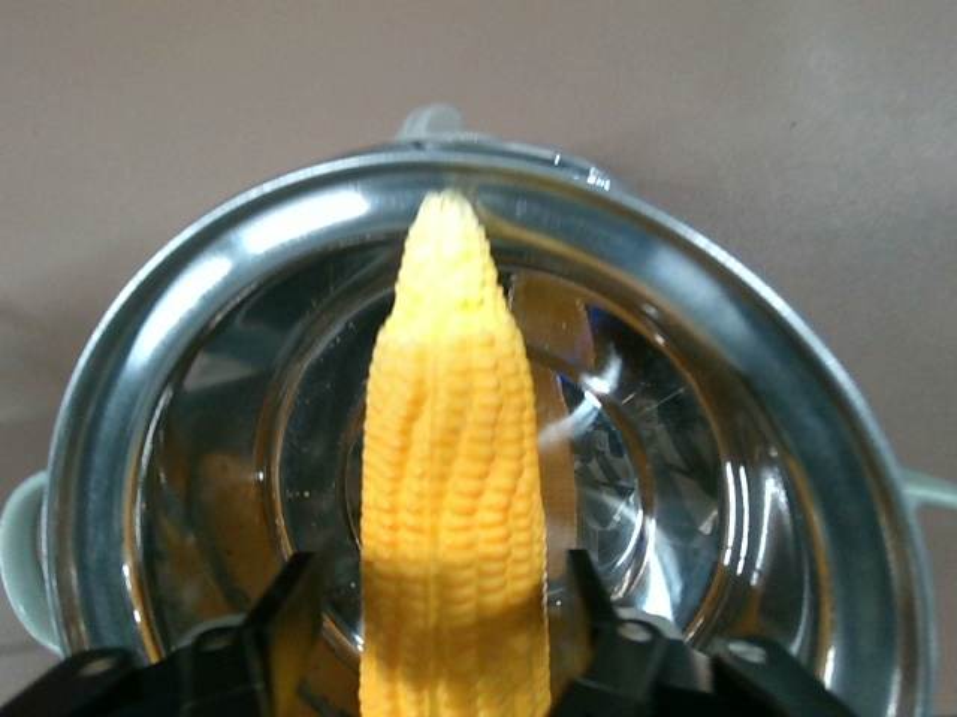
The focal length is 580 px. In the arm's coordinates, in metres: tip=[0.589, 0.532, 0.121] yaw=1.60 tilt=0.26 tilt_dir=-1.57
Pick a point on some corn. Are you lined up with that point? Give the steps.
Corn: at (453, 516)
Going straight down, the gripper lands at: (444, 571)
Offset right in the picture ≈ 0.009 m
Offset up in the picture ≈ 0.024 m
Picture right, in the arm's axes = (cos(yaw), sin(yaw)) = (cos(1.60), sin(1.60)) = (-0.029, 1.000)
Picture up, in the arm's axes = (-sin(yaw), cos(yaw)) = (-1.000, -0.029)
Move = offset right × picture right + offset up × picture up = 0.009 × (-0.029, 1.000) + 0.024 × (-1.000, -0.029) = (-0.024, 0.008) m
Goal = tip + move = (0.589, 0.532) + (-0.024, 0.008) = (0.565, 0.540) m
Distance to move = √((-0.024)² + 0.008²) = 0.025 m
Lined up (within 0.02 m)? 0.025 ≥ 0.02, so no
